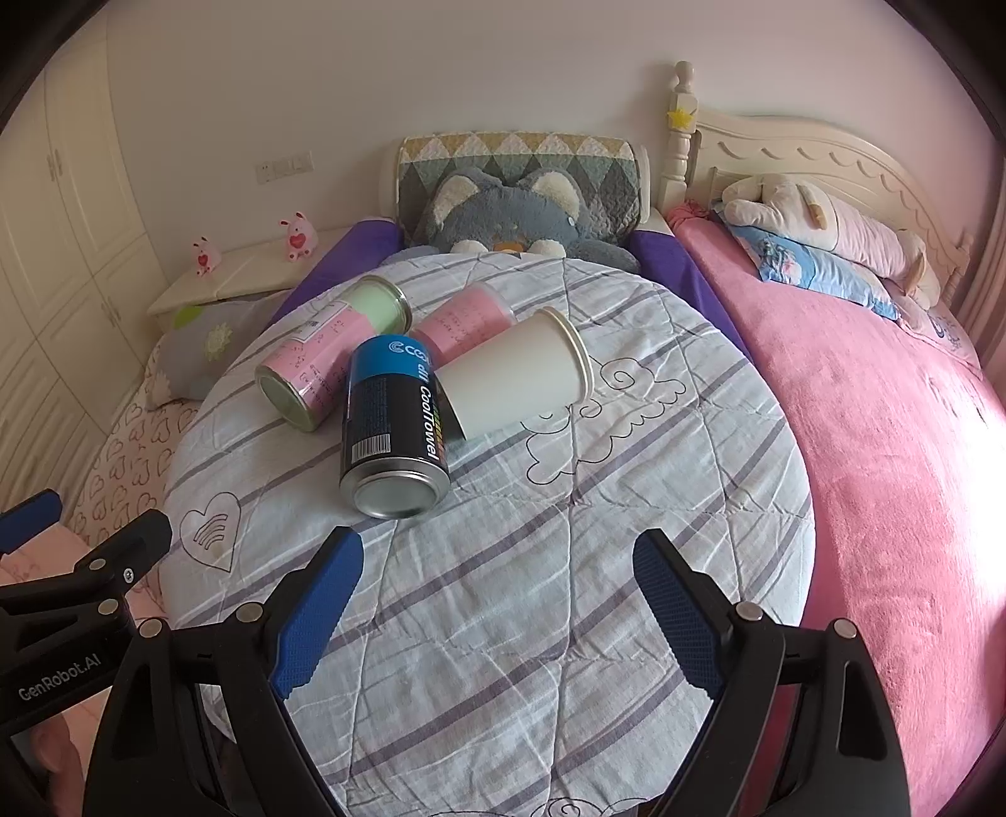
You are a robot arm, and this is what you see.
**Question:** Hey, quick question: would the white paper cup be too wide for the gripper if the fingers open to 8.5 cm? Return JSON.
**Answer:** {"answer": false}

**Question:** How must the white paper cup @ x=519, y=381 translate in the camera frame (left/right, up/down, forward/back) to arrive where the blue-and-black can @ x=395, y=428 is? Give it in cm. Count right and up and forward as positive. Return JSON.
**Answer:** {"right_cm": -7.0, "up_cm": -3.0, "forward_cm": -4.0}

